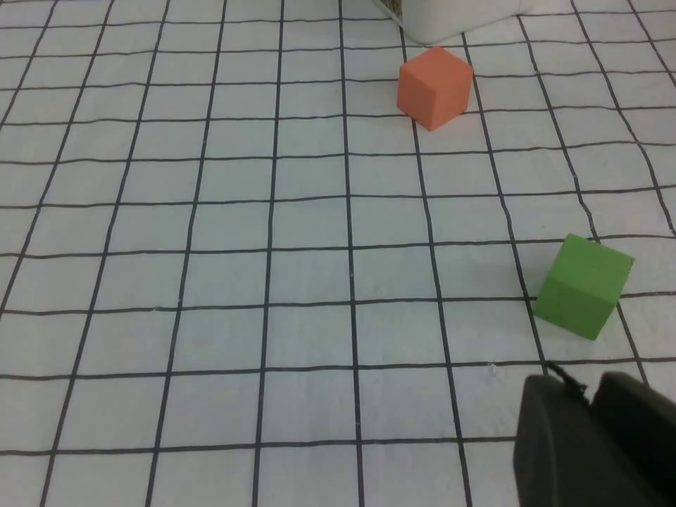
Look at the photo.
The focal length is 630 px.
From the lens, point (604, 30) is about fifty centimetres away.
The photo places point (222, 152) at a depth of forty-two centimetres.
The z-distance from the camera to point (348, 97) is forty-six centimetres.
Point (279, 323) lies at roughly thirty-four centimetres from the camera.
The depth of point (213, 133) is forty-three centimetres.
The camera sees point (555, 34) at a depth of fifty centimetres.
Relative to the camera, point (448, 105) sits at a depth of forty-two centimetres.
